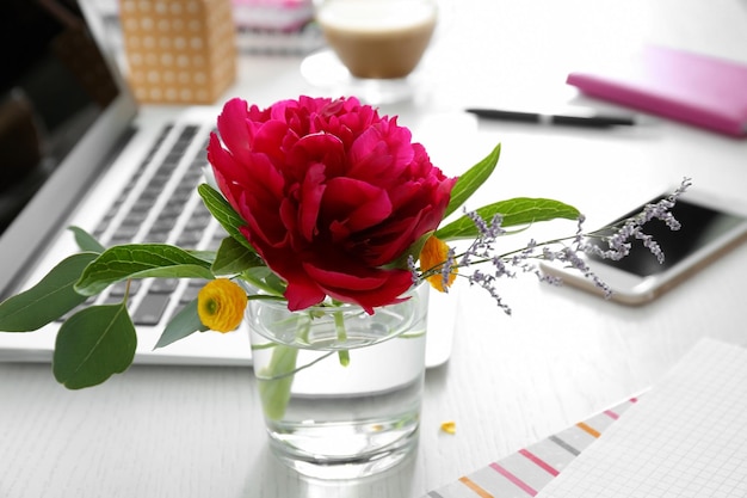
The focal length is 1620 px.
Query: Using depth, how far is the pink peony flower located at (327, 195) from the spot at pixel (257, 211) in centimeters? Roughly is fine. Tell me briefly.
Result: Just about 3 cm.
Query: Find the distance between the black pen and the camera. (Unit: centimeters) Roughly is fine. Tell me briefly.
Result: Approximately 138 cm.
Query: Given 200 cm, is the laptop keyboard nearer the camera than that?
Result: yes
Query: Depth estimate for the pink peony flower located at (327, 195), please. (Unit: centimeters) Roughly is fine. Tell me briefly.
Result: Roughly 76 cm from the viewpoint.
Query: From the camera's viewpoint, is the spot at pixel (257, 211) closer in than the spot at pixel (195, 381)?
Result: yes
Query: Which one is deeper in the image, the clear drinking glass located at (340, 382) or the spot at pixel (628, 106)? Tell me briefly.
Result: The spot at pixel (628, 106) is more distant.
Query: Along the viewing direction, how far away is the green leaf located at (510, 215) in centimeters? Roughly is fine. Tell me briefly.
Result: The depth is 83 cm.
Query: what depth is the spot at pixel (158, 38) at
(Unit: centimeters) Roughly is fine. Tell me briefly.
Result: It's about 141 cm away.
